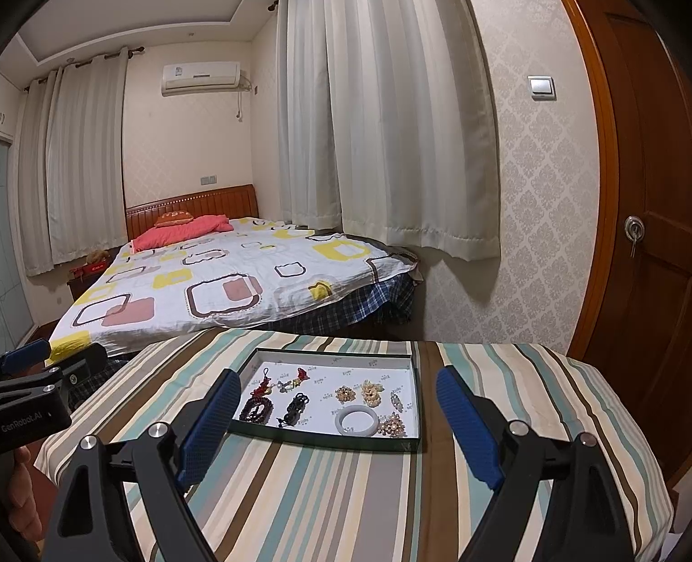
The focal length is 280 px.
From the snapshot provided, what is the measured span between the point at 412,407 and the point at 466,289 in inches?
28.04

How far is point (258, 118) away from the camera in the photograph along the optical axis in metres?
2.386

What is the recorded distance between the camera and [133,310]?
72.1 centimetres

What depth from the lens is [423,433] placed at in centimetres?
37.7

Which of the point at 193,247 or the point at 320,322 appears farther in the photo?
the point at 193,247

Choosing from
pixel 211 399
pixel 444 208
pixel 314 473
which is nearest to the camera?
pixel 211 399

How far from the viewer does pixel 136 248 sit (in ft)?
5.880

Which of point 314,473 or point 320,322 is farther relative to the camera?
point 320,322

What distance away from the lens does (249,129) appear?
2.605m

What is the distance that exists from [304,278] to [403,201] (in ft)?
1.617

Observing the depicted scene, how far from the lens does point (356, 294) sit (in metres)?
1.083

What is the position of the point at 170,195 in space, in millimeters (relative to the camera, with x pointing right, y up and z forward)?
(-1751, 892, 2300)

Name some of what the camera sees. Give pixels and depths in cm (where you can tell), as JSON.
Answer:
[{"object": "white bangle", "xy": [355, 420]}, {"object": "wooden door", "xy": [654, 260]}, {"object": "black charm", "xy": [296, 408], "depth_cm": 43.6}, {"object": "shallow dark-rimmed tray", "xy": [327, 438], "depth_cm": 35.1}, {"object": "dark bead bracelet", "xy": [256, 409]}, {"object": "red tassel charm", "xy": [264, 387], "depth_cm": 48.2}]

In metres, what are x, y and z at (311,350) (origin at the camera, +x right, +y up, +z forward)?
(-0.078, -0.156, 0.613)

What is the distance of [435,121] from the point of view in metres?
0.834

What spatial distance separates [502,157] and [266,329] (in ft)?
3.223

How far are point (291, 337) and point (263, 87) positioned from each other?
261.0 cm

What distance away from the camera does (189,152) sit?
2.303 m
